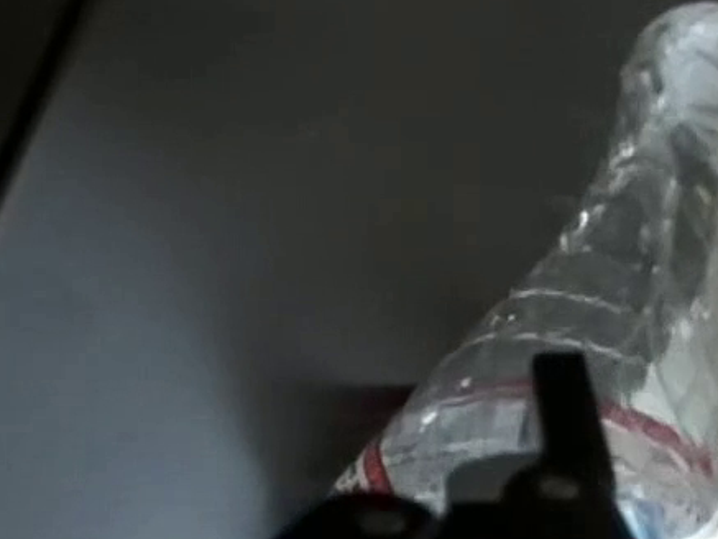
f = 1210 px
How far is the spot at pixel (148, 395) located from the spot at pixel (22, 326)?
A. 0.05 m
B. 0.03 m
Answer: B. 0.03 m
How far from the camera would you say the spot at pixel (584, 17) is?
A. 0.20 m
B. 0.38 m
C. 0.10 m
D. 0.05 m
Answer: A. 0.20 m
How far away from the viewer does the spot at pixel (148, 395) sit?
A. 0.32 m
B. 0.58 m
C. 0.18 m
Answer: C. 0.18 m
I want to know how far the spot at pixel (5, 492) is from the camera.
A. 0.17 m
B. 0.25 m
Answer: A. 0.17 m
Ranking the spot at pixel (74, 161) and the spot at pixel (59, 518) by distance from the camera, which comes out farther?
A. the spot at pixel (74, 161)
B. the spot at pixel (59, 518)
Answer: B. the spot at pixel (59, 518)
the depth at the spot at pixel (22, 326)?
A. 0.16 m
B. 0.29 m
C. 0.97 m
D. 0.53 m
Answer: A. 0.16 m
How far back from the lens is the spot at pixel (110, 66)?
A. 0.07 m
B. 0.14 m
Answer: B. 0.14 m
